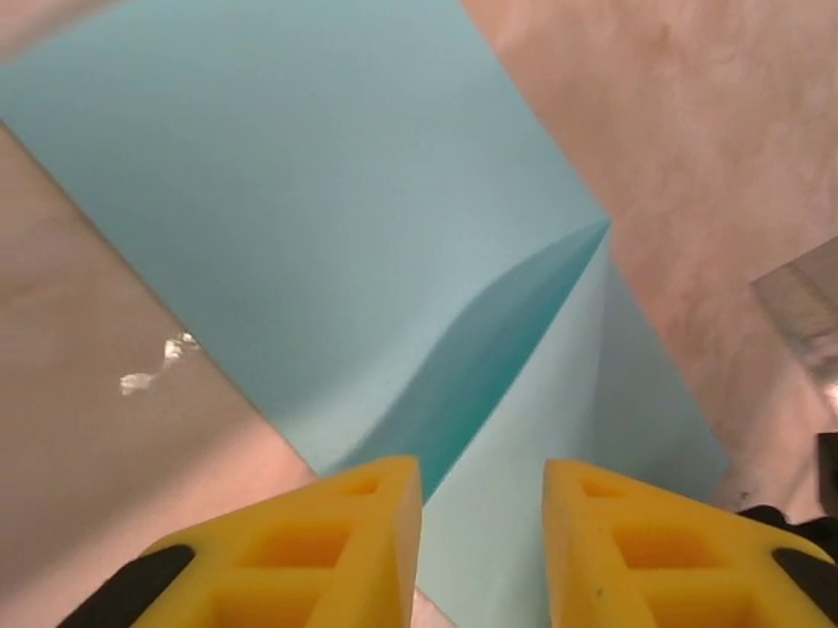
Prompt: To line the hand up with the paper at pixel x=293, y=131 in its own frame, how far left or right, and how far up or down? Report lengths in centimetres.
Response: Left by 3.9 cm / up by 4.3 cm

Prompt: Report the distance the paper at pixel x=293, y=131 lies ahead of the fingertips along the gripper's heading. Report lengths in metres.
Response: 0.053 m

